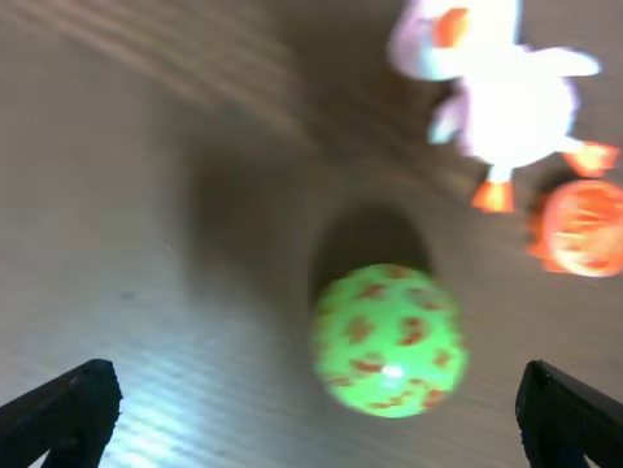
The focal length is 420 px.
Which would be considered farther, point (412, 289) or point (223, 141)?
point (223, 141)

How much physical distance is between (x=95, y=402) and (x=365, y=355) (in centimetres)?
9.9

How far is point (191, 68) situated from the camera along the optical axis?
8.51 inches

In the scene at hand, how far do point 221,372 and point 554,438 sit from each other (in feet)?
0.524

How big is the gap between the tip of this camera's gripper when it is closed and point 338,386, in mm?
83

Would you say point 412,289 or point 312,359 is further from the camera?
point 312,359

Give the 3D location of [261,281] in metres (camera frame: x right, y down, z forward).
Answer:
(-0.026, 0.024, 0.216)

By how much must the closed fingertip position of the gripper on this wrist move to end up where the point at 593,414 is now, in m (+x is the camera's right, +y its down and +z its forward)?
(0.050, -0.003, -0.024)

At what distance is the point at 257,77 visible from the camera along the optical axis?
22.2 cm

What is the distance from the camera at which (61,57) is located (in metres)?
0.205

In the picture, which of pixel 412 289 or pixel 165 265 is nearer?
pixel 412 289

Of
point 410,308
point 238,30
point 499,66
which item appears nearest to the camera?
point 410,308

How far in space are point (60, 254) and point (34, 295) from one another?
0.074 feet

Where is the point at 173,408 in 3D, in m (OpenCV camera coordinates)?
(-0.068, 0.085, 0.205)

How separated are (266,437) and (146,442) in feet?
0.191

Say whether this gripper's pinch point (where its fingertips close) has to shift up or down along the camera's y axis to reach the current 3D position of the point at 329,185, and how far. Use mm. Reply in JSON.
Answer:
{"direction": "up", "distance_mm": 60}

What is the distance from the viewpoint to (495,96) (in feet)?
0.663

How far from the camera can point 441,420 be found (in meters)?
0.228

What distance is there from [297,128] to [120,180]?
0.307ft

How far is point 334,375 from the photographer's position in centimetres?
17.2

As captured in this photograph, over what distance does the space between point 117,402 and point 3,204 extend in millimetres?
150

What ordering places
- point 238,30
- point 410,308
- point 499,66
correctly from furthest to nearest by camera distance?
1. point 238,30
2. point 499,66
3. point 410,308

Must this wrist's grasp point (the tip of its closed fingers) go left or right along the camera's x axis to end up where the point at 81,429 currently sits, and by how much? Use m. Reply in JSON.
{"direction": "left", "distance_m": 0.045}

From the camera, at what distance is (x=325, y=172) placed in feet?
0.738

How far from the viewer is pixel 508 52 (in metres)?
0.198

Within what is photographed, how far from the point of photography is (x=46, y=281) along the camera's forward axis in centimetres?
19.8

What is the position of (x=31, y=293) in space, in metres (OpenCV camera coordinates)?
(-0.132, 0.028, 0.197)
